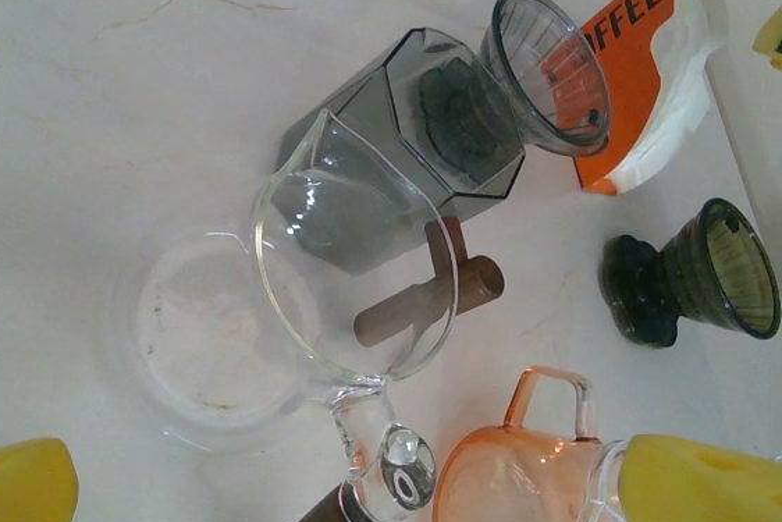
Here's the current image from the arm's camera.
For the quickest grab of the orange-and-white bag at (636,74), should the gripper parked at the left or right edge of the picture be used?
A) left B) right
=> B) right
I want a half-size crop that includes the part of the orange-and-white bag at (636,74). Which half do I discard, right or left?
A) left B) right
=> A) left
